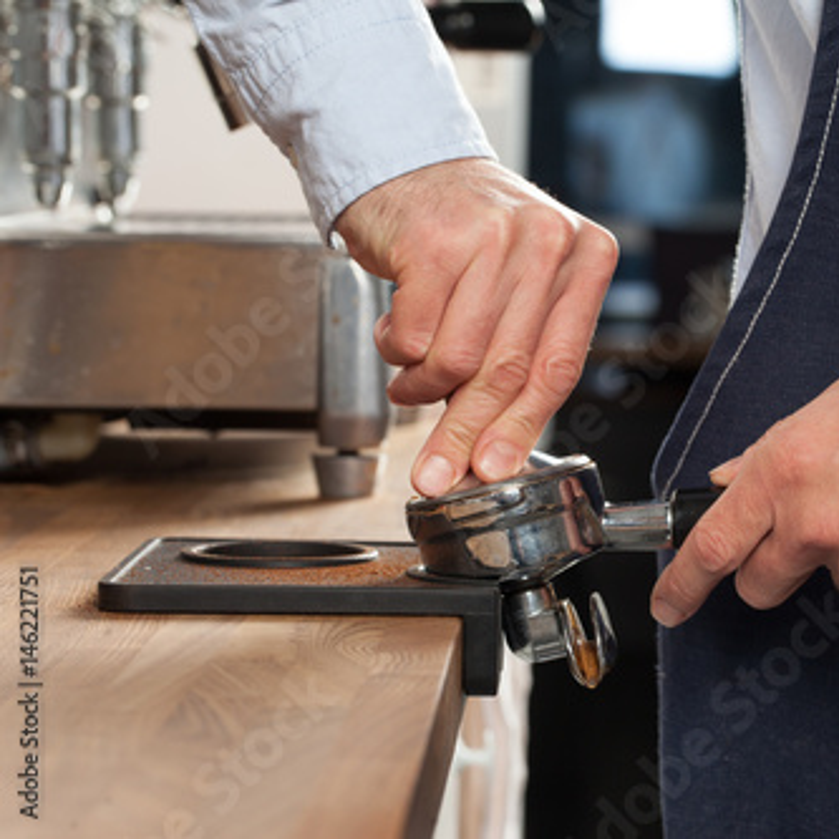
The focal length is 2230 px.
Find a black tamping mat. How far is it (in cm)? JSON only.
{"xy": [308, 588], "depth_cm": 79.9}
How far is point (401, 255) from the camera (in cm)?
85.1
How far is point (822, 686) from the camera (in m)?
0.955
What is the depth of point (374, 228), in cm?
87.5
